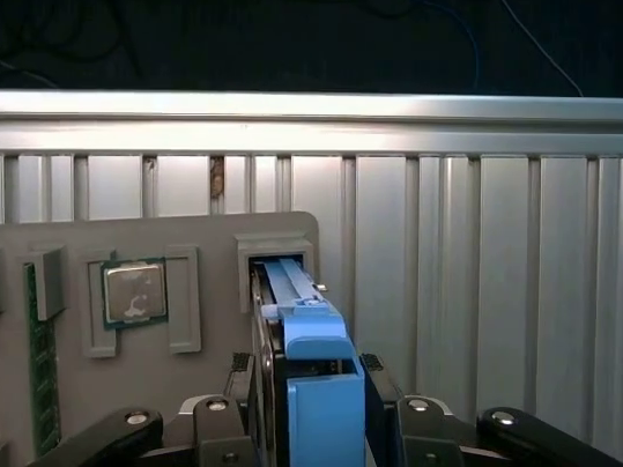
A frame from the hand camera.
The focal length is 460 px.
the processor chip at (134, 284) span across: 33 millimeters
